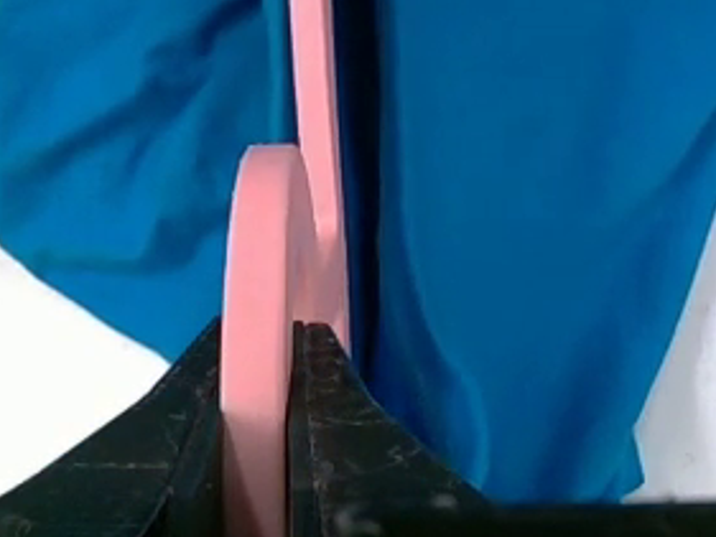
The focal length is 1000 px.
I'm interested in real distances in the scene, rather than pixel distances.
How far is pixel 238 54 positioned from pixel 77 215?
9.3 cm

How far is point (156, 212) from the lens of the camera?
36.9 centimetres

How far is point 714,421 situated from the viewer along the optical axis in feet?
1.024

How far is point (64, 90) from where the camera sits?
366 millimetres

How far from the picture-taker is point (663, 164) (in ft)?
0.943

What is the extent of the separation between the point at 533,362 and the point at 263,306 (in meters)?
0.182

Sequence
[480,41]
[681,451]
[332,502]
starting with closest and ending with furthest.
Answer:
[332,502], [480,41], [681,451]

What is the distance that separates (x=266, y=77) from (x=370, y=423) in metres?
0.255

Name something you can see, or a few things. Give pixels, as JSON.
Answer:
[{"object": "pink hanger", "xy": [317, 41]}]

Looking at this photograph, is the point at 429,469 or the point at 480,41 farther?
the point at 480,41

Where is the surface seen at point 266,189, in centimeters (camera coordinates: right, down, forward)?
(-1.2, -1.0, 13.1)

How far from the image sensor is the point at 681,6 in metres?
0.281

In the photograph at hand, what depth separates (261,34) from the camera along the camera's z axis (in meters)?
0.335

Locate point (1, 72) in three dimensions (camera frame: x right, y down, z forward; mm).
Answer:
(-134, -74, 365)

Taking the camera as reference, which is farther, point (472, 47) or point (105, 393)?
point (105, 393)

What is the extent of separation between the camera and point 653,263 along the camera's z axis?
29.6cm

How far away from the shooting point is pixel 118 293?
1.306ft

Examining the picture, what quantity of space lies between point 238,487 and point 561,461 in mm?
210
